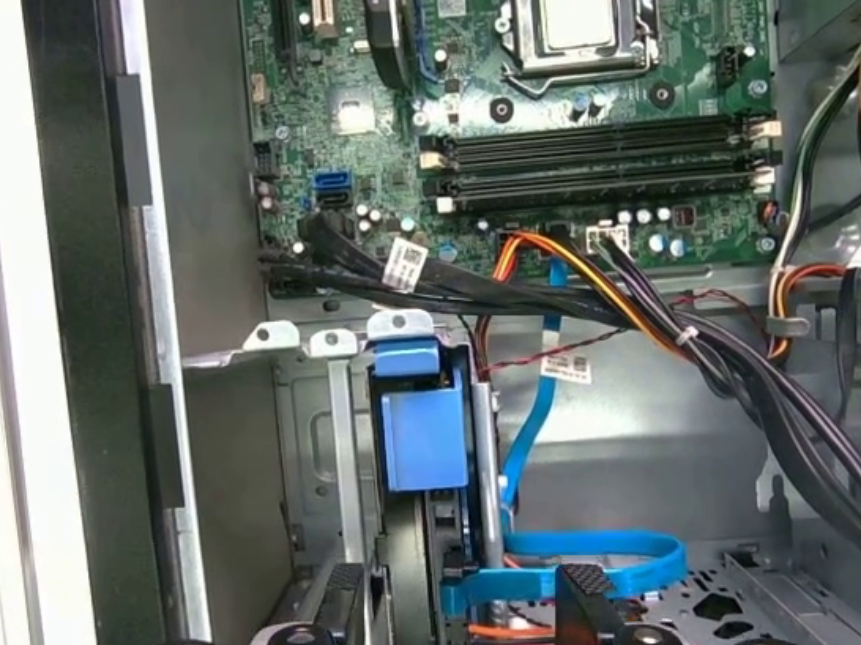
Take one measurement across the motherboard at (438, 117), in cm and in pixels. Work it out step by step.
Physical size: about 24.0 cm
Edges: (253, 117), (773, 117)
Size in pixels = 773 - 253 = 520 px
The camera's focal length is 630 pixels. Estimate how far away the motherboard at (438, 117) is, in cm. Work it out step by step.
Distance from the camera = focal length * physical size / size in pixels = 630 * 24.0 / 520 = 29.1 cm
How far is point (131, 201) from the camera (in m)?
0.153
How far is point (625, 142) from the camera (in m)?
0.287
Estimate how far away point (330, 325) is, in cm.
31.6
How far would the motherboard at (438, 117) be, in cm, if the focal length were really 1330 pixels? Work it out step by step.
Distance from the camera = focal length * physical size / size in pixels = 1330 * 24.0 / 520 = 61.4 cm
